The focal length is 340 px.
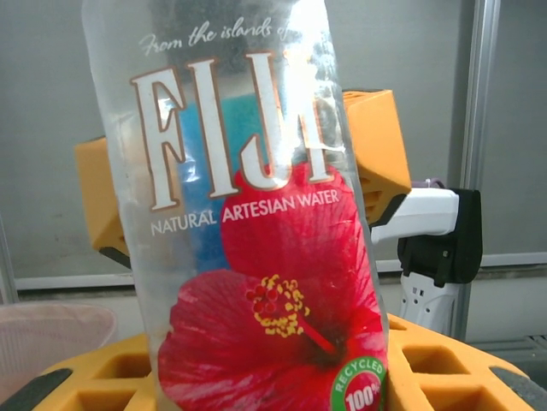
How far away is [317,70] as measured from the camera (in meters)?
0.066

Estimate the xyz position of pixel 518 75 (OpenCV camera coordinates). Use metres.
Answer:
(0.538, -0.281, 0.722)

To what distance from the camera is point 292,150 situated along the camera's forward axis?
6.2cm

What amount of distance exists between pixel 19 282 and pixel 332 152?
0.989m

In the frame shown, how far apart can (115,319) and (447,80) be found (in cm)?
78.1

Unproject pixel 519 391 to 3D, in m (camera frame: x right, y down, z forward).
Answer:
(0.041, 0.030, 0.055)

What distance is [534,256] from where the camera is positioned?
82.2 cm

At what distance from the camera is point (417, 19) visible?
2.288ft

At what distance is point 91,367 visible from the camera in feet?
0.213

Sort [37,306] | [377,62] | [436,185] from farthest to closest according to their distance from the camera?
[377,62] > [37,306] > [436,185]

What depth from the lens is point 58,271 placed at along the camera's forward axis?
2.660 ft

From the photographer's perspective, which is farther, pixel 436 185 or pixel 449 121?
pixel 449 121

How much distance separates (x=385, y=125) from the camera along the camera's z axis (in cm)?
9.3

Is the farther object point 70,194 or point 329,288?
point 70,194

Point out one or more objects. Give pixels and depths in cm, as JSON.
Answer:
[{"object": "flower label", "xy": [282, 300], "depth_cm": 5.8}]

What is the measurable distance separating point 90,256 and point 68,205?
130mm

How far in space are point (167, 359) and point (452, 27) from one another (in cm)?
86.0

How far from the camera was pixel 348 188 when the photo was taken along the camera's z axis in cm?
6.5
